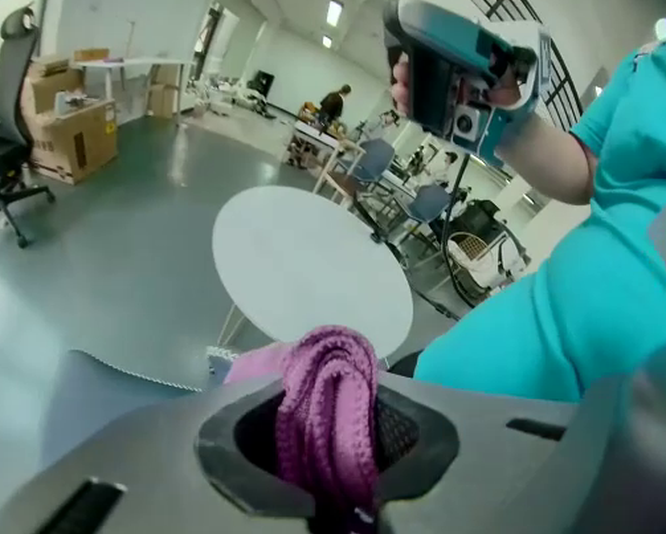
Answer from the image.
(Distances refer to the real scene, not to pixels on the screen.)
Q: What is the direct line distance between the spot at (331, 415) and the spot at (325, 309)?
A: 27.5 cm
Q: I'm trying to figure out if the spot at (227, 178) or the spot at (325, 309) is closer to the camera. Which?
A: The spot at (325, 309)
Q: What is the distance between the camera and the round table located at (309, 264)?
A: 39.5 cm
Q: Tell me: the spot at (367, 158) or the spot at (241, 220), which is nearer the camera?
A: The spot at (241, 220)
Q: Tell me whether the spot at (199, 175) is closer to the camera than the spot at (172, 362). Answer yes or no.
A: No
